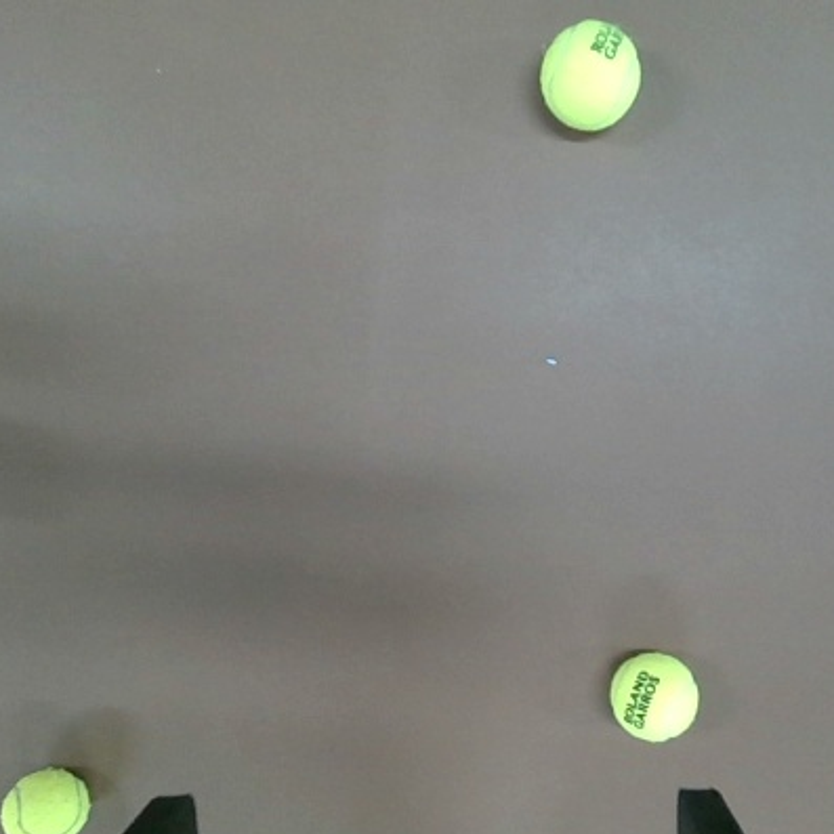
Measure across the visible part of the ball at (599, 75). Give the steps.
True size ≈ 6.7 cm
Endpoints: (540, 75), (639, 75)
Size in the image = 639 − 540 = 99 px
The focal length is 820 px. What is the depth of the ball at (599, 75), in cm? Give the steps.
Depth = focal length × true size / size in the image = 820 × 6.7 / 99 = 55.5 cm
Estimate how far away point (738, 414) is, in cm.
63.3
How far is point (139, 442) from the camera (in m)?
0.655
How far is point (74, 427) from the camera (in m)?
0.655
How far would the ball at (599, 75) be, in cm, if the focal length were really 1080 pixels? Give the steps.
Depth = focal length × true size / size in the image = 1080 × 6.7 / 99 = 73.1 cm
